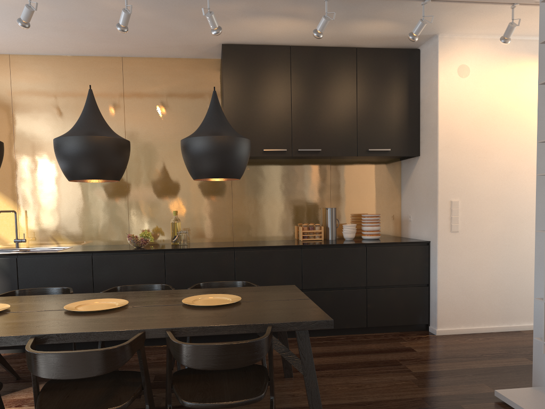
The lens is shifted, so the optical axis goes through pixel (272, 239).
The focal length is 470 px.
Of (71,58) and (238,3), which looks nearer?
(238,3)

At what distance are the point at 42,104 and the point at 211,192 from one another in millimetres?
1866

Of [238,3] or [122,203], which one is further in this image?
[122,203]

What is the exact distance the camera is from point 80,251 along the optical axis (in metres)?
4.14

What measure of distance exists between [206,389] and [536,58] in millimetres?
4311

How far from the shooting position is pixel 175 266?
4.26 m

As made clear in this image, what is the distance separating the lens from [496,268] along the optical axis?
4517 mm

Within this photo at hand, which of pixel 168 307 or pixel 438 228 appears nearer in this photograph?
pixel 168 307

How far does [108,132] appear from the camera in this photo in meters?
2.60

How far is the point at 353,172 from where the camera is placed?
5.14 metres

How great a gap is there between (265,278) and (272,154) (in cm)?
119

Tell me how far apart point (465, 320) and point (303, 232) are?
1844 millimetres

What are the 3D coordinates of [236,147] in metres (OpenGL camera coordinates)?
(-0.20, 0.52, -2.63)

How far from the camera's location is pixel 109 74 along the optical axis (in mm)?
4746

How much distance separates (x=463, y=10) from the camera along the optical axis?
3.78 m

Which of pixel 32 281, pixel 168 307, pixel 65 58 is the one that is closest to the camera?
pixel 168 307

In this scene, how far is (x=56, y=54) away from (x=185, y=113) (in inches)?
53.4

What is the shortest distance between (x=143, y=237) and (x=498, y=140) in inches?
136

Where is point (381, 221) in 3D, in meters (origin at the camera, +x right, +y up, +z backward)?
(1.21, 0.21, -5.22)

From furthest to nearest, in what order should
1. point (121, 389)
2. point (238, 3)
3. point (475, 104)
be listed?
point (475, 104) > point (238, 3) > point (121, 389)

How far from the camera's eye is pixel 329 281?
4.46 m

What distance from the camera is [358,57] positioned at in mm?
4587

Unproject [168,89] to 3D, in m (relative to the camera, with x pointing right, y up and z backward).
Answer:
(-1.06, 1.54, -4.83)
